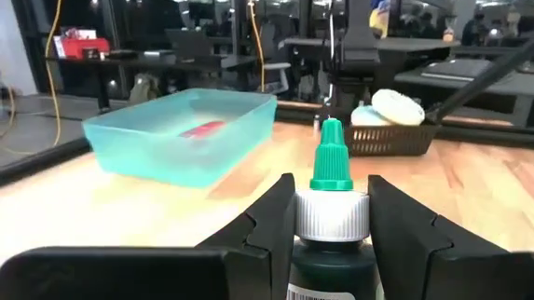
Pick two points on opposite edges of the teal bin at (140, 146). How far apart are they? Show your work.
Physical span ≈ 27.7 cm
Edge pixels: (101, 165), (274, 115)
Apparent span = √((274 - 101)² + (165 - 115)²) = 180 px
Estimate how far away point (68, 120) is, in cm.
316.9
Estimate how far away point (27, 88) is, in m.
3.71
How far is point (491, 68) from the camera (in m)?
0.50
